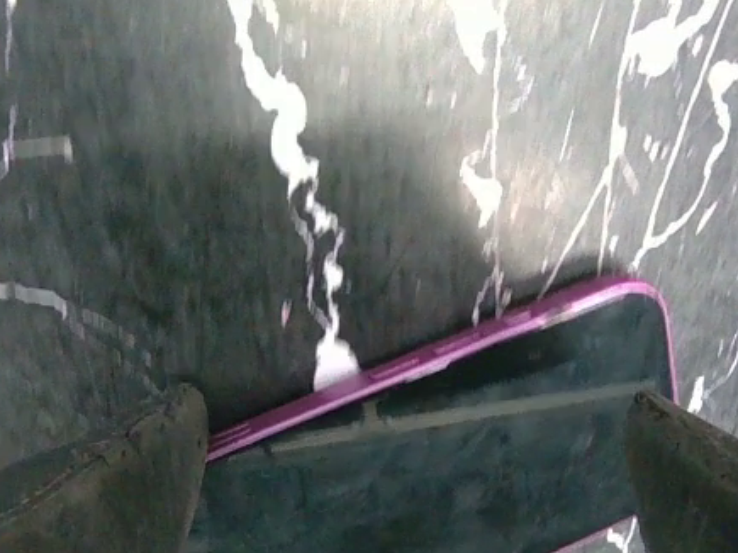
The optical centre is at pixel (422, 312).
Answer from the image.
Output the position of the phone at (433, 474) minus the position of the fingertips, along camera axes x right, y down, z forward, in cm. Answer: 0.5, 1.9, 1.9
